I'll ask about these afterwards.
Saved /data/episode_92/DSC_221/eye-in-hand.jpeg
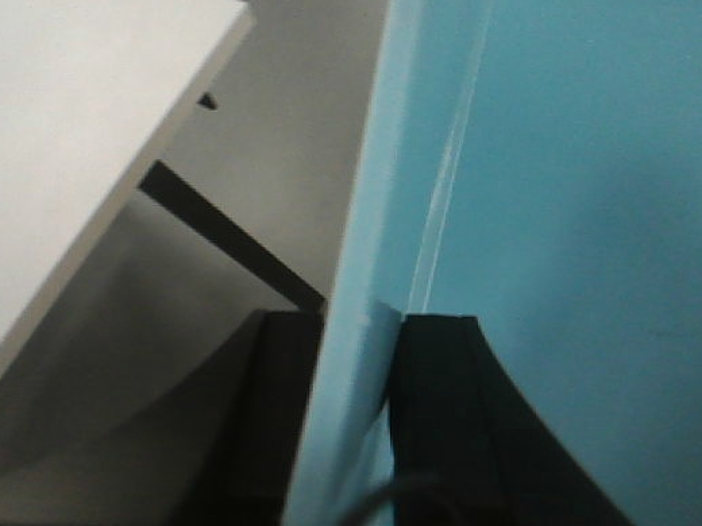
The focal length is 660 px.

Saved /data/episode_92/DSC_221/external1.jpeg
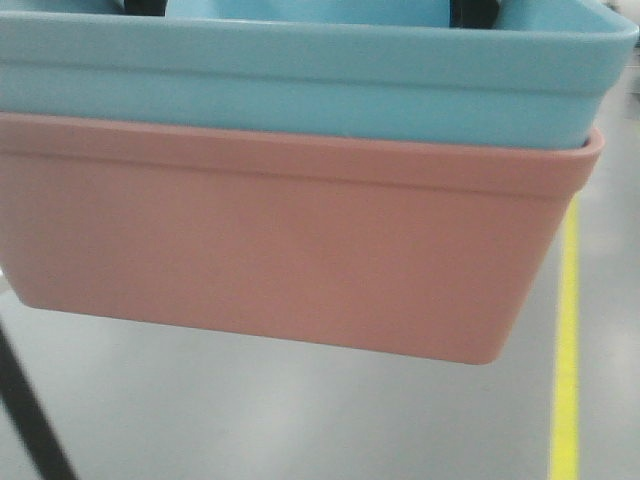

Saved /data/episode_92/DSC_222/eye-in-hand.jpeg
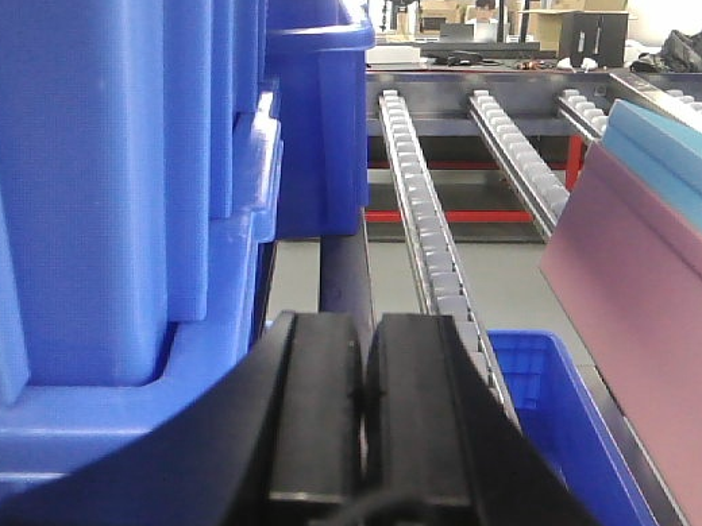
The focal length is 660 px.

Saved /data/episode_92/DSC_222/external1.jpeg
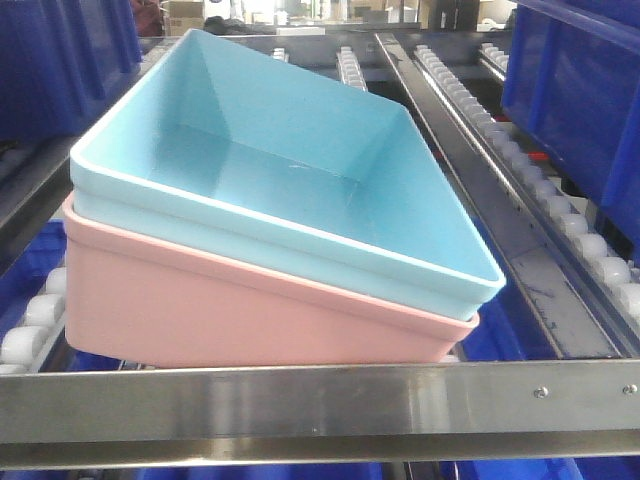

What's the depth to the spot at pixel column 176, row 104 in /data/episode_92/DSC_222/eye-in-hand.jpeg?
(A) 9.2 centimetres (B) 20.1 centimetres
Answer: (B)
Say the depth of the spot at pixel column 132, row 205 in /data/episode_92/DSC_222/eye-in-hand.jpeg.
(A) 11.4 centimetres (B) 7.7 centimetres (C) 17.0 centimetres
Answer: (C)
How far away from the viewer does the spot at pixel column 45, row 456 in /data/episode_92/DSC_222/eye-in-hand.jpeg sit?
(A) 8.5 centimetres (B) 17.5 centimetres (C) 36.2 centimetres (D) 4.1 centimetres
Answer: (B)
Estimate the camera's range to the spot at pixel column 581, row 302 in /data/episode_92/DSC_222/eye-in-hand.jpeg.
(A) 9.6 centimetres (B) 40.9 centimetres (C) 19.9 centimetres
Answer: (B)
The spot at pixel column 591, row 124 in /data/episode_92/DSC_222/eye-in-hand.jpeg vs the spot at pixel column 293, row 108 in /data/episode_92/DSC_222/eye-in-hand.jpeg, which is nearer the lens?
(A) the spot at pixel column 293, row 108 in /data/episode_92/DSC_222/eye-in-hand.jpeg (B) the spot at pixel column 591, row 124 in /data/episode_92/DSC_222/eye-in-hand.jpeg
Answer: (A)
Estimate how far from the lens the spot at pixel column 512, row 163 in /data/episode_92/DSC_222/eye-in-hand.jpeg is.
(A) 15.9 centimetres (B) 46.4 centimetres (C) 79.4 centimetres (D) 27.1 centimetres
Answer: (C)
